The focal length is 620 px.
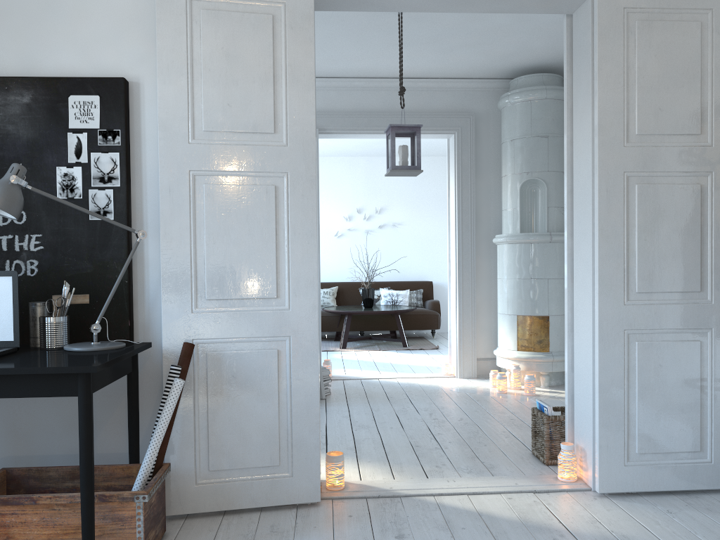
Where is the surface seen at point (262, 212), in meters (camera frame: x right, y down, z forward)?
(-0.42, -0.30, 2.71)

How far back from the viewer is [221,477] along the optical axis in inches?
106

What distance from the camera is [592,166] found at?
291cm

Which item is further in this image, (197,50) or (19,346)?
(197,50)

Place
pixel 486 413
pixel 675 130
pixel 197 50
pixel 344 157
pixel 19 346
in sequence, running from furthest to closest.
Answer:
pixel 344 157 → pixel 486 413 → pixel 675 130 → pixel 197 50 → pixel 19 346

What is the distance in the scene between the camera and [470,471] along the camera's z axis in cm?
324

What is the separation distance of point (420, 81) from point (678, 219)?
346 centimetres

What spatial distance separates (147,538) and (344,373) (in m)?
4.09

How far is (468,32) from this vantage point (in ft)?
15.3

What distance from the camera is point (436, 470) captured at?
3261 millimetres

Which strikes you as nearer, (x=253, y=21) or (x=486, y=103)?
(x=253, y=21)

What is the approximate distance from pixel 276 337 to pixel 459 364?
348 cm

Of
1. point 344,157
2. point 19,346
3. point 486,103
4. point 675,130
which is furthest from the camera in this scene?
point 344,157

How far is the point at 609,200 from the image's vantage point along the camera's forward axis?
2825mm

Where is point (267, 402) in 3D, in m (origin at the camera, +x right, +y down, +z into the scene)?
(-0.40, 0.53, 2.73)

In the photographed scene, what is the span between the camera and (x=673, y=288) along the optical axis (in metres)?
2.85

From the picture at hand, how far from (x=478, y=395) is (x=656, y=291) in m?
2.48

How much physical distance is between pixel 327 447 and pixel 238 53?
2.29m

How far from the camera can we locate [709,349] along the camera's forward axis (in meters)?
2.87

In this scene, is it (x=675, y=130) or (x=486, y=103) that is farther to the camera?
(x=486, y=103)

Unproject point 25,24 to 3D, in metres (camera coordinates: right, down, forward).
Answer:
(-1.47, -1.13, 2.74)

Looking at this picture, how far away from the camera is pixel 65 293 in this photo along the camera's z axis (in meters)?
2.54

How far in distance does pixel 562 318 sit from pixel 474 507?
2969mm
